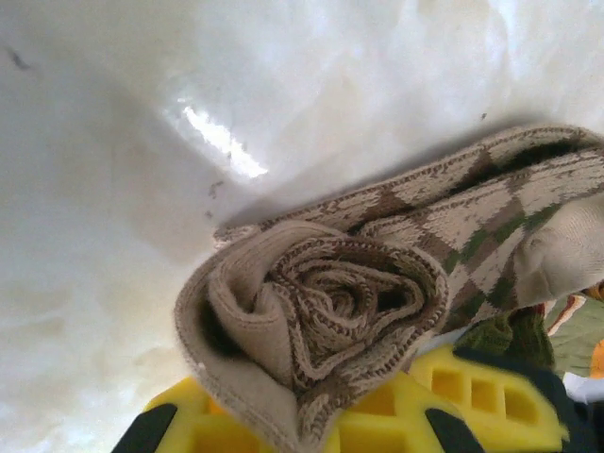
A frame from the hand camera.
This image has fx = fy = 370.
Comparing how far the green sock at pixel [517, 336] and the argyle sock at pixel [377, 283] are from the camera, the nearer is the argyle sock.
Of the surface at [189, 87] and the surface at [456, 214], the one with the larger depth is the surface at [456, 214].
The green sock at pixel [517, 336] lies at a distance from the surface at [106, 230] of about 18.3 cm.
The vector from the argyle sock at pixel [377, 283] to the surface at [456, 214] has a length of 3.2 cm.
